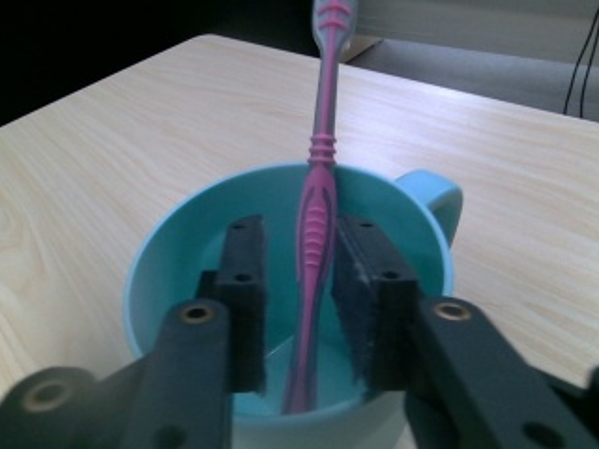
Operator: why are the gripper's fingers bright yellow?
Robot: they're actually black, not yellow
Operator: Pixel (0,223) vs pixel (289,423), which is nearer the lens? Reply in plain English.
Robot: Checking pixel (0,223) against pixel (289,423), the one with less depth is pixel (289,423).
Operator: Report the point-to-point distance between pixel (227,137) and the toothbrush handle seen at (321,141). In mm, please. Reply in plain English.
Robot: The direct distance between pixel (227,137) and the toothbrush handle seen at (321,141) works out to 263 millimeters.
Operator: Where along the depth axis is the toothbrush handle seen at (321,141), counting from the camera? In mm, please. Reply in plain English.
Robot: The depth of the toothbrush handle seen at (321,141) is 106 millimeters.
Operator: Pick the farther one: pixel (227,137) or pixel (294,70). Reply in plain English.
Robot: Comparing pixel (294,70) and pixel (227,137), the more distant object is pixel (294,70).
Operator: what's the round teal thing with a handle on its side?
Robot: a cup
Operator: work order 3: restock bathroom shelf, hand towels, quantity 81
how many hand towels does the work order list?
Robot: it lists 81 hand towels.
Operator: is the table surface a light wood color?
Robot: yes, it's a pale wood-grain surface.
